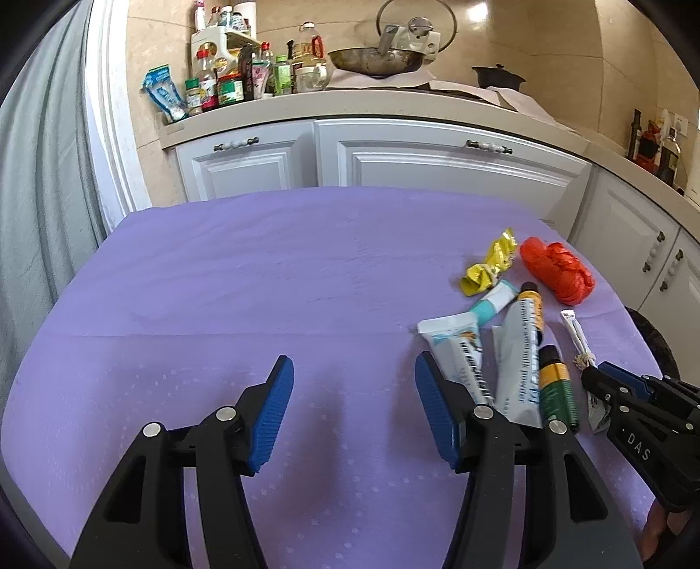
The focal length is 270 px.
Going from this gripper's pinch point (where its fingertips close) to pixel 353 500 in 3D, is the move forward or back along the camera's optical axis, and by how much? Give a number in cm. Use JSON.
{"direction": "back", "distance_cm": 2.4}

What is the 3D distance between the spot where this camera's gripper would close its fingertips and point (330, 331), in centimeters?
6.6

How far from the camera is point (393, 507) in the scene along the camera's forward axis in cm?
10.3

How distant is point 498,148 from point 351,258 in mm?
481

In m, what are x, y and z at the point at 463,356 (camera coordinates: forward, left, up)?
(0.134, -0.060, -0.034)

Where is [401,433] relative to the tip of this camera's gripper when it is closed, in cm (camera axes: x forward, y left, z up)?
(0.5, -2.7, -4.4)

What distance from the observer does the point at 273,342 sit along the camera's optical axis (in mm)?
186

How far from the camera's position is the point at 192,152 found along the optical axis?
0.522 metres

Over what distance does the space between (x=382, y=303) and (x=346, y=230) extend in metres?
0.124

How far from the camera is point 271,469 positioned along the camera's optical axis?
11.9cm

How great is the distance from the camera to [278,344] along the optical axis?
7.28 inches

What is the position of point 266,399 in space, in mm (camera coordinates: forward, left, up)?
(85, 30, -37)

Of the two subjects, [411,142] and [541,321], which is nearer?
[541,321]

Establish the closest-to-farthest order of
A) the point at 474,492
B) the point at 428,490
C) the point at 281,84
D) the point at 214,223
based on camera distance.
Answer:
the point at 474,492 < the point at 428,490 < the point at 214,223 < the point at 281,84

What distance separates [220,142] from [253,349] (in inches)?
22.84

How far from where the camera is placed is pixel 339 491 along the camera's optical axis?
111 mm

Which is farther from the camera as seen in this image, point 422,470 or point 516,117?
point 516,117

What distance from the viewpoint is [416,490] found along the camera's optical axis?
110 millimetres

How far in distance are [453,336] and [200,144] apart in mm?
691

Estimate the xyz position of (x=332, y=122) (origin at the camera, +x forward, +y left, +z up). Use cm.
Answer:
(47.6, 4.4, 35.8)

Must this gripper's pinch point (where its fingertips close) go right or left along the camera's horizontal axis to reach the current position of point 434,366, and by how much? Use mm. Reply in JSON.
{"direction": "right", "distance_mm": 33}

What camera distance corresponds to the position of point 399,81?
0.533 meters

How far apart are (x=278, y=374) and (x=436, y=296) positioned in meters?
0.159

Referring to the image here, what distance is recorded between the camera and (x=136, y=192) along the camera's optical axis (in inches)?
16.57

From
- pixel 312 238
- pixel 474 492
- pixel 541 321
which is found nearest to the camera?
pixel 474 492

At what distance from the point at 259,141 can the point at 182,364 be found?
0.551m

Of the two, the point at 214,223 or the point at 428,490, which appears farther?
the point at 214,223
